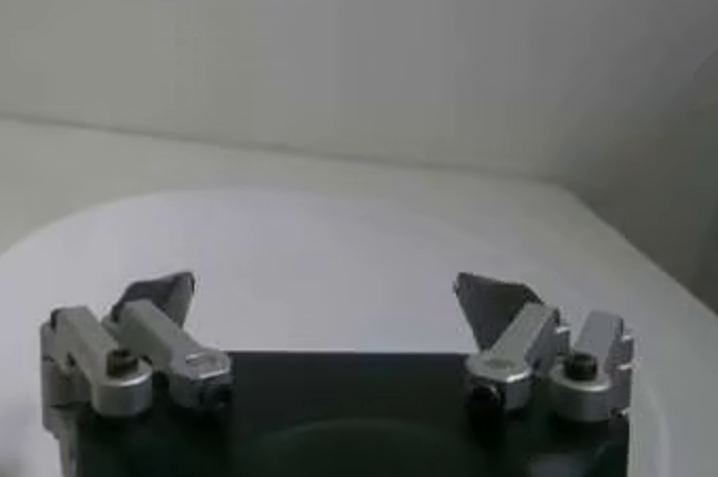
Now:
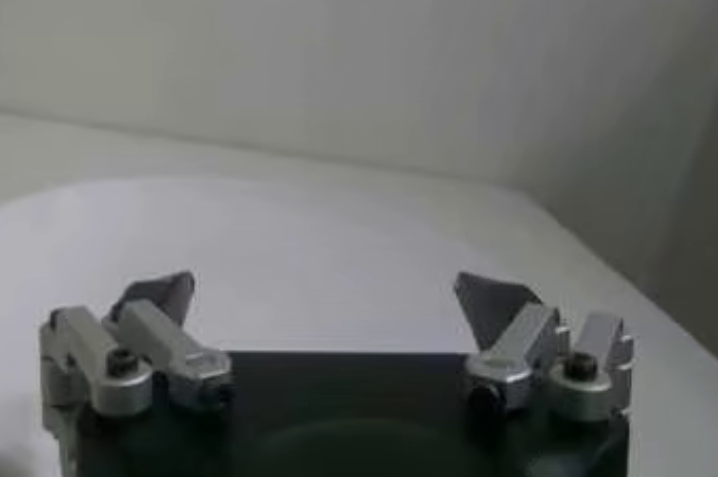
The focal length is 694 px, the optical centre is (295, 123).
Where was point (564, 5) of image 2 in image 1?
out of view
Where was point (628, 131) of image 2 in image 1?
[673, 124]
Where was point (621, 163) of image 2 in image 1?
[667, 157]
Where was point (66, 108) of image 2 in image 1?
[99, 118]
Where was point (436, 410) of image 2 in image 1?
on the gripper
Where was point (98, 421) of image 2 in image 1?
on the gripper
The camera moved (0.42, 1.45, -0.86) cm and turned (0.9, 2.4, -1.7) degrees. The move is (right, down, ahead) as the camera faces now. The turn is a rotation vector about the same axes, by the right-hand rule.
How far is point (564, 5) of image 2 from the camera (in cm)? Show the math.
Same point in image 1: out of view, so can't triangulate
Depth ≈ 66.0 cm
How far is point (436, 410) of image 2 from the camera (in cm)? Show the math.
Same point in image 1: it moves with the camera, so can't triangulate
Depth ≈ 14.0 cm
